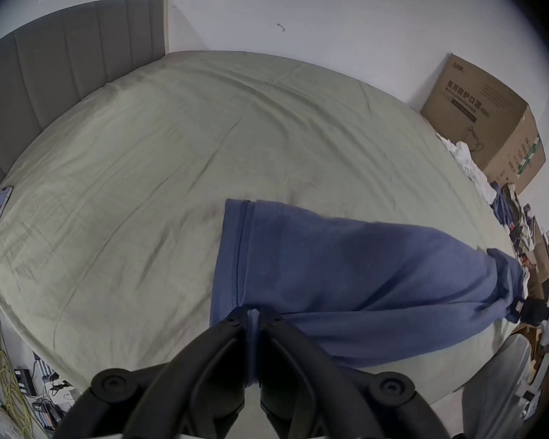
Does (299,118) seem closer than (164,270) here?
No

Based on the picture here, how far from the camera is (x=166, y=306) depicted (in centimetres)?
11.7

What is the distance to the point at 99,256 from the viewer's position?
0.120 metres

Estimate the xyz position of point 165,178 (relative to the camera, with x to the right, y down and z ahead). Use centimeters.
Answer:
(-11.5, -4.5, 18.1)

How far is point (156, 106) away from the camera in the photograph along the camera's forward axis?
0.268m

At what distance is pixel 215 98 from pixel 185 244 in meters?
0.298

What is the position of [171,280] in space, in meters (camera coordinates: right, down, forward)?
(-0.078, 0.047, 0.129)

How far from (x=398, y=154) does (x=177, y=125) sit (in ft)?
1.328

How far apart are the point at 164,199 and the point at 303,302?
15.8 cm

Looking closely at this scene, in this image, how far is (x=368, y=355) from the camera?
125 millimetres

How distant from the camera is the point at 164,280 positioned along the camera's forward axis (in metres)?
0.127

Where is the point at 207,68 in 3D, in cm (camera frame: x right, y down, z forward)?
(-18.8, -46.3, 44.2)

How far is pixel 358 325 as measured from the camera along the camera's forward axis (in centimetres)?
13.4

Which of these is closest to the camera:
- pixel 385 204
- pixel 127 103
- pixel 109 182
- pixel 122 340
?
pixel 122 340

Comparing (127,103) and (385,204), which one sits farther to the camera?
(127,103)

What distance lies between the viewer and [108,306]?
0.333ft

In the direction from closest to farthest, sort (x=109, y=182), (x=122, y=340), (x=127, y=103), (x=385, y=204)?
(x=122, y=340) < (x=109, y=182) < (x=385, y=204) < (x=127, y=103)

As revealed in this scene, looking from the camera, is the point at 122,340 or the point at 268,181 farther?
the point at 268,181

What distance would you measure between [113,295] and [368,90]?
3.284 ft

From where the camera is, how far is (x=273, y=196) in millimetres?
195

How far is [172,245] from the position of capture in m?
0.144

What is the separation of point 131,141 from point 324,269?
291 millimetres

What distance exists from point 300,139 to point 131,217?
238 millimetres
